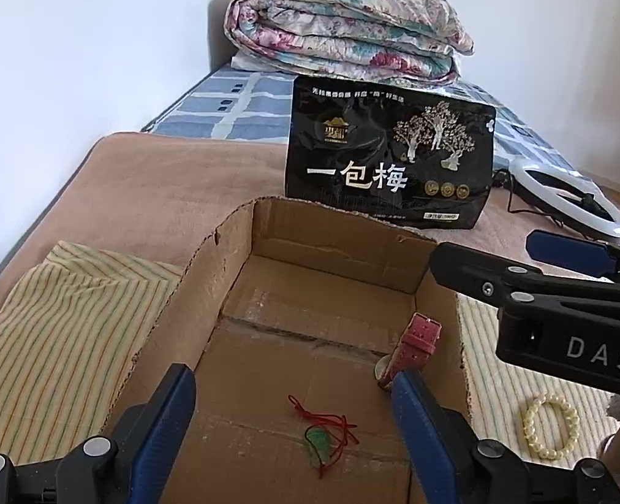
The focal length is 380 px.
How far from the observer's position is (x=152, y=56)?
24.47 inches

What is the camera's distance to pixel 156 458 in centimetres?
7.5

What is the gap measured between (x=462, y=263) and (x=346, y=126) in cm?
27.3

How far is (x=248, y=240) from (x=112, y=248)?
0.457 ft

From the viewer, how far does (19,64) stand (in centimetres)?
27.9

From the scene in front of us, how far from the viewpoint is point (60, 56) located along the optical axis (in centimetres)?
34.8

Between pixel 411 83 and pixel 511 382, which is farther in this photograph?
pixel 411 83

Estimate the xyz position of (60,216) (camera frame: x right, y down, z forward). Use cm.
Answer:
(-28.3, -4.5, 36.2)

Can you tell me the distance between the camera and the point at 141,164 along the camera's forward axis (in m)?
0.467

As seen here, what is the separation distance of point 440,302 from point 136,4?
25.68 inches

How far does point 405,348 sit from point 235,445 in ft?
0.390

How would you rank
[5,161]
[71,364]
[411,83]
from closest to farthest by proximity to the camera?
[71,364]
[5,161]
[411,83]

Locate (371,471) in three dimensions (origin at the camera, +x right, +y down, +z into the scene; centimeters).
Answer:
(3.9, 13.2, 20.0)

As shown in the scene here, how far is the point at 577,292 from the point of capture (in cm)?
9.7

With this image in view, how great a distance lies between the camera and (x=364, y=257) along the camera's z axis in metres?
0.323

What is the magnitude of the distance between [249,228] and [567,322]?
265mm

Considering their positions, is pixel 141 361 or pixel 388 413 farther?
pixel 388 413

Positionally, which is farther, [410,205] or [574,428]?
[410,205]

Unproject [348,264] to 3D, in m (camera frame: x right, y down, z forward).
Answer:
(0.034, 0.011, 0.328)

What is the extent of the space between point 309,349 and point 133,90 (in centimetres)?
57.0

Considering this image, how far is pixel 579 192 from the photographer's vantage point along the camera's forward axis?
59.7cm

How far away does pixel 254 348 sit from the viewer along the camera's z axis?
0.860ft

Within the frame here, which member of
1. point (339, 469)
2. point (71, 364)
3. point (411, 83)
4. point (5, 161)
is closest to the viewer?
point (339, 469)
